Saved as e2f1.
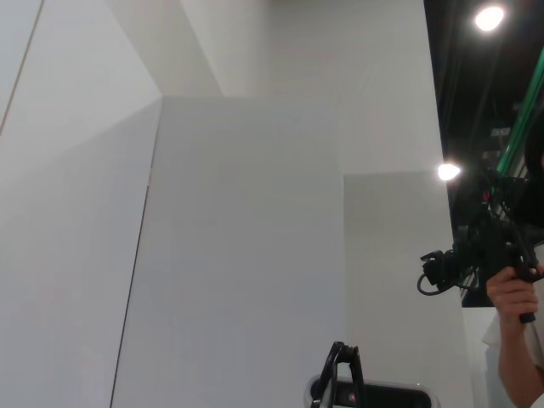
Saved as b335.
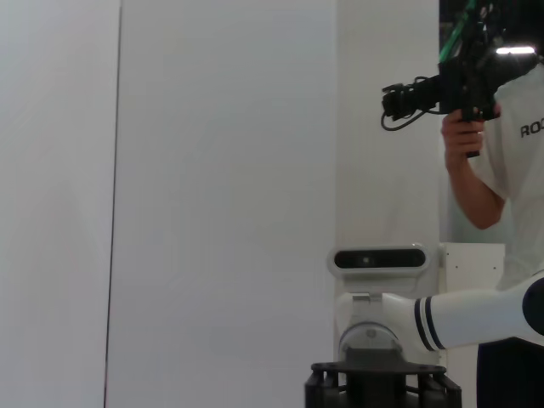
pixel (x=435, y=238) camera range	163 centimeters
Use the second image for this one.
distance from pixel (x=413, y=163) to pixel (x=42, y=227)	123 centimeters
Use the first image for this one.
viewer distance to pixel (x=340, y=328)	85 centimeters
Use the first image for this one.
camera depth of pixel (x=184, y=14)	134 centimeters
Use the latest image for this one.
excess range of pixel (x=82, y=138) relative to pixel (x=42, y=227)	11 centimeters
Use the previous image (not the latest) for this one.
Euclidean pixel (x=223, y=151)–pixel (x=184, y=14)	50 centimeters
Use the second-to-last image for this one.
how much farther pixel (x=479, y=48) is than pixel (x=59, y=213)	257 centimeters
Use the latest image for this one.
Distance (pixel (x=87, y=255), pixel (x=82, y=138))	19 centimeters
